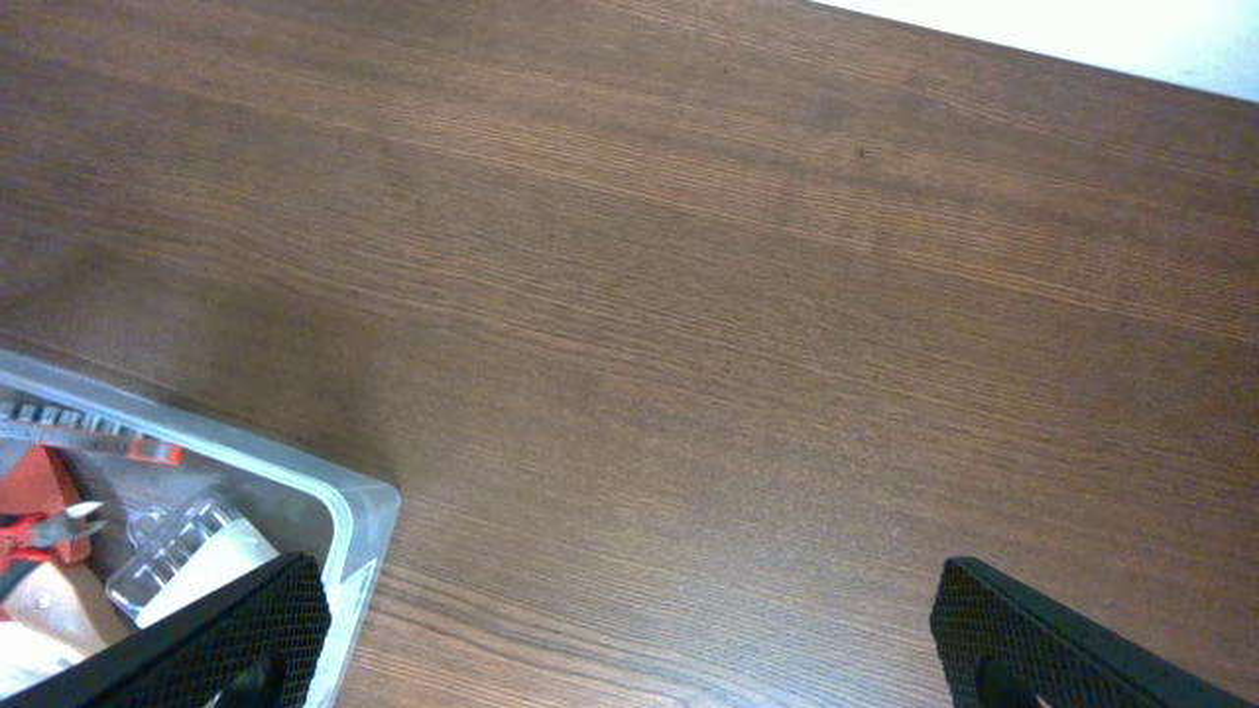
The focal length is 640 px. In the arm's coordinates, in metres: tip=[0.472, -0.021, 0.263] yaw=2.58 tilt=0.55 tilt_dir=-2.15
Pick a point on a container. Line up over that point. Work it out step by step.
Container: at (343, 528)
Spot straight below the gripper: (618, 469)
Error right in the image ≈ -0.115 m
Error up in the image ≈ -0.019 m
Image right, in the arm's axes = (cos(yaw), sin(yaw)) = (cos(2.58), sin(2.58)) = (-0.846, 0.533)
Image up, in the arm's axes = (-sin(yaw), cos(yaw)) = (-0.533, -0.846)
Move = error right × image right + error up × image up = -0.115 × (-0.846, 0.533) + (-0.019) × (-0.533, -0.846) = (0.107, -0.045) m
Goal = tip + move = (0.472, -0.021) + (0.107, -0.045) = (0.579, -0.066) m
Distance to move = √(0.107² + (-0.045)²) = 0.116 m
Already lined up (within 0.02 m)? 0.116 ≥ 0.02, so no
